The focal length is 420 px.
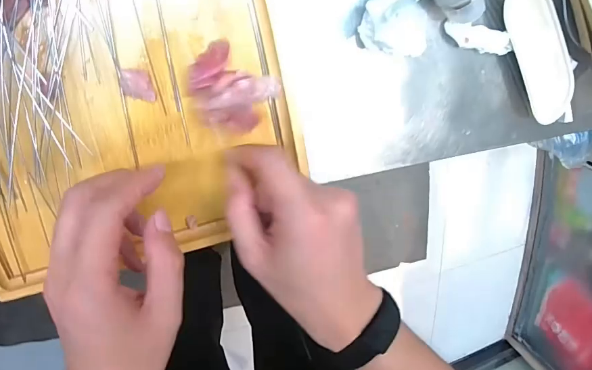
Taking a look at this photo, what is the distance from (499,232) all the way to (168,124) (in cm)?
159.1

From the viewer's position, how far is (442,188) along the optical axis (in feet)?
4.494

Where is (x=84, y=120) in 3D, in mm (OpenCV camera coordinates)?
(-141, -46, 253)

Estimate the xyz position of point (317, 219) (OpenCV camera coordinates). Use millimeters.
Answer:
(12, 19, 236)

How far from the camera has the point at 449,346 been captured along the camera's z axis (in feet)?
5.485

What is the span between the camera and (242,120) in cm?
27.1

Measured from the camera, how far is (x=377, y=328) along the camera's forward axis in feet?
0.987

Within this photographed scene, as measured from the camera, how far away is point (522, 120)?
392mm

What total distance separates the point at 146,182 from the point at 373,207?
1109 mm

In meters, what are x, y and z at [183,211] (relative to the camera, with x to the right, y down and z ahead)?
(-0.080, 0.019, 0.292)

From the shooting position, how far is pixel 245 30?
0.270 metres

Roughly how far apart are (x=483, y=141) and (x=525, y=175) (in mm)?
1364

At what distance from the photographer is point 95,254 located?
17.4 centimetres

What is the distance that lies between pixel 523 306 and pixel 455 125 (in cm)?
170.3

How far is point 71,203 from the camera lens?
0.186 metres

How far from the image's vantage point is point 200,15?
257mm
